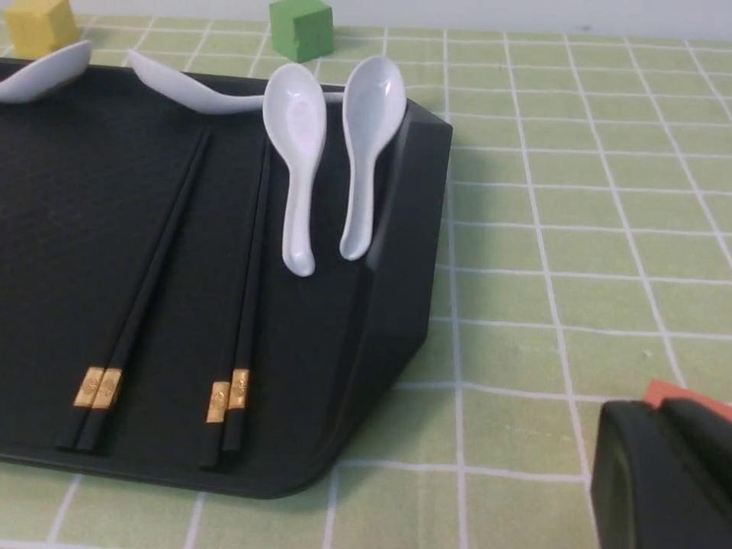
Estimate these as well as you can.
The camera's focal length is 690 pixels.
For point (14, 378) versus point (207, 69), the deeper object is point (207, 69).
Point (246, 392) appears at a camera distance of 28.3 cm.
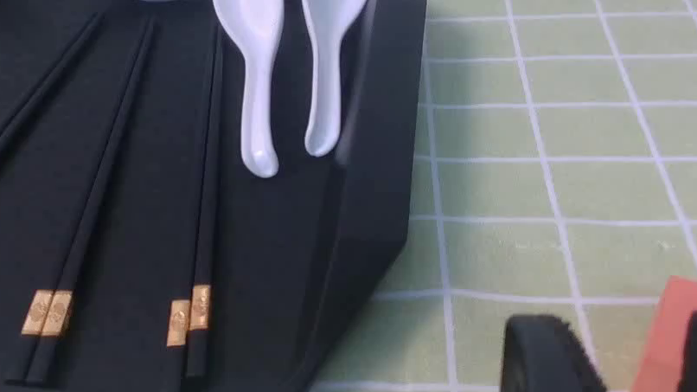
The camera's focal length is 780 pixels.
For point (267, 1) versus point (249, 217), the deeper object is point (267, 1).
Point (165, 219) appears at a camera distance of 32.5 cm.
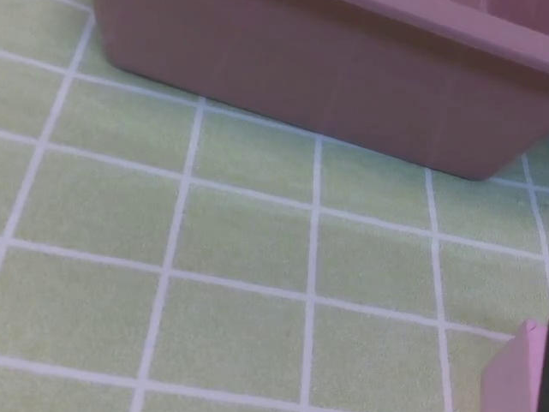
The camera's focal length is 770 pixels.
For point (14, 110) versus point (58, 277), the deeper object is point (14, 110).
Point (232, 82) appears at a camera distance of 29.4 cm.
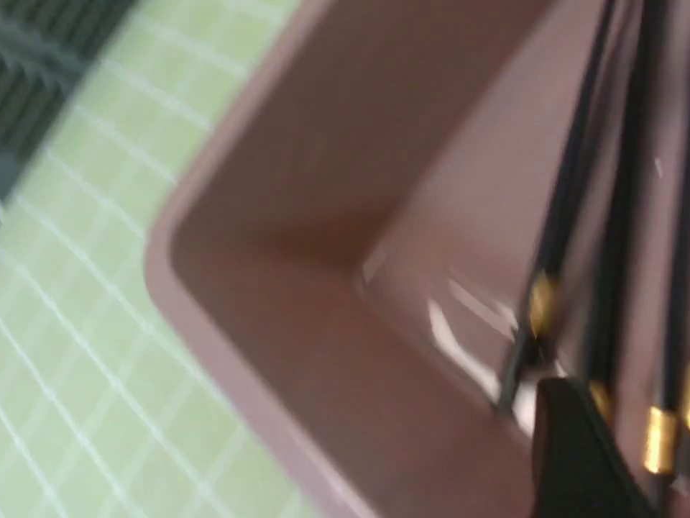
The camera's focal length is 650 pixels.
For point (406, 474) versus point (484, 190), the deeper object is point (484, 190).
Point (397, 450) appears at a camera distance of 20.7 cm.
